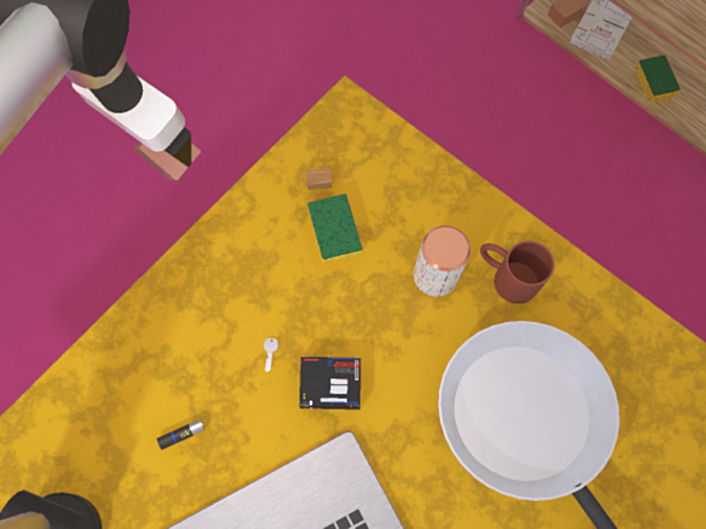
**Question:** Estimate depth: the pan at <531, 414>. A rough figure will do.
**Answer:** approximately 108 cm

**Question:** How far off is the mug at <523, 267> from whoever took this picture? A rough figure will do.
**Answer:** approximately 115 cm

**Question:** Need depth of the battery at <181, 434> from the camera. A rough figure will do.
**Answer:** approximately 104 cm

